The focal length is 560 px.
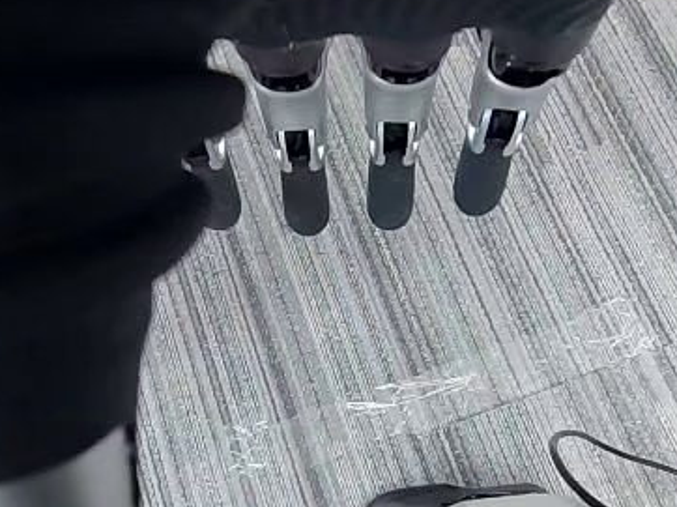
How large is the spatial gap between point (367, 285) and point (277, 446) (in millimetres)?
198

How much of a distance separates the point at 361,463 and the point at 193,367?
0.21 m

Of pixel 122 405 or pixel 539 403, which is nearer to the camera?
pixel 122 405

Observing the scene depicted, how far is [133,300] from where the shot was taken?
0.06 metres

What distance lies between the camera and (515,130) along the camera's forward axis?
0.518ft

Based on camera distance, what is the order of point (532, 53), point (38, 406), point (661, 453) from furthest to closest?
point (661, 453) → point (532, 53) → point (38, 406)

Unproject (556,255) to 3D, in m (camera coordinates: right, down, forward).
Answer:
(0.230, 0.003, 0.608)

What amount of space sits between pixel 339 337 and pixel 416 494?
0.18m

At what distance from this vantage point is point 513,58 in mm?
126

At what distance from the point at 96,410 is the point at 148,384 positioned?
0.60 metres

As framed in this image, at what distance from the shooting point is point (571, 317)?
588 millimetres

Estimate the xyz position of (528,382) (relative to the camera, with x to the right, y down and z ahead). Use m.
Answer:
(0.194, 0.133, 0.573)

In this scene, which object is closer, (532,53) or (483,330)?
(532,53)

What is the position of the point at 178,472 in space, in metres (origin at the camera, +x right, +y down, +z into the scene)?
(-0.172, 0.235, 0.584)

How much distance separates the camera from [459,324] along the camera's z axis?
59.8cm

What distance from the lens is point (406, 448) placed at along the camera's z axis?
566 millimetres

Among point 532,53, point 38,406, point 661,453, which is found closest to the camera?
point 38,406

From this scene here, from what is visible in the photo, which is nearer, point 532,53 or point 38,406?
point 38,406

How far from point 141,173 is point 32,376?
0.078 ft

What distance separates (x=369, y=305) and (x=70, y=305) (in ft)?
1.85

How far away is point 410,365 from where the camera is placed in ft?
1.94

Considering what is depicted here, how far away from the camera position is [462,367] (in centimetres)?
58.4

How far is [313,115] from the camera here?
0.16 meters
